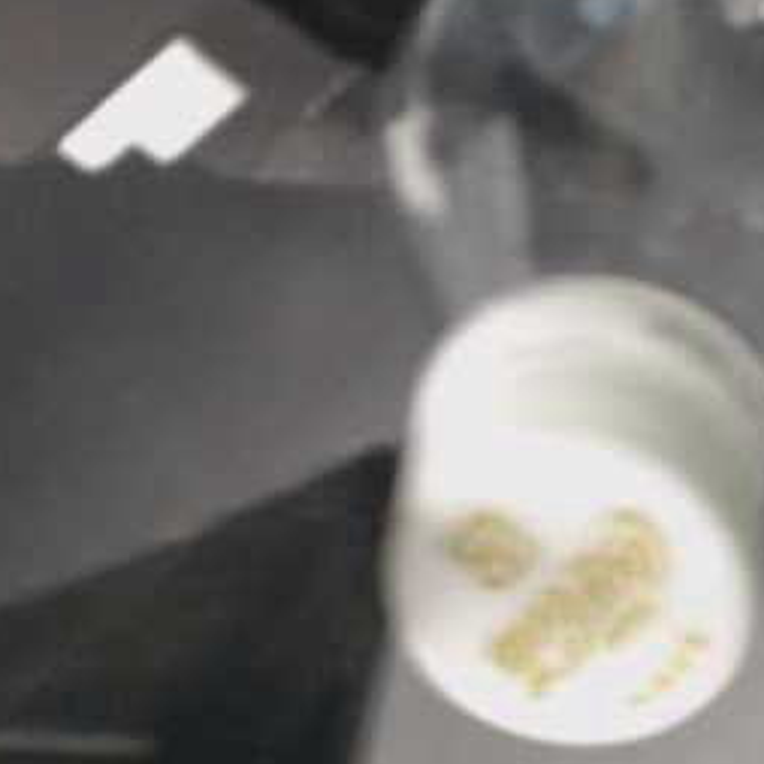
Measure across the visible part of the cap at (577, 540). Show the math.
True size ≈ 4.1 cm
Edge pixels: (553, 742), (609, 280)
Size in pixels = √((609 - 553)² + (742 - 280)²) = 465 px
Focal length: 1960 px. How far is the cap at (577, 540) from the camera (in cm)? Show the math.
Distance from the camera = focal length · true size / size in pixels = 1960 · 4.1 / 465 = 17.3 cm
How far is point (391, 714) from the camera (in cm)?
42.8
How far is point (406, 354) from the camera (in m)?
0.379
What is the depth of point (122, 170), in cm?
36.7
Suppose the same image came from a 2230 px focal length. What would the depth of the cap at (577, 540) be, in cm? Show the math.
Distance from the camera = focal length · true size / size in pixels = 2230 · 4.1 / 465 = 19.7 cm
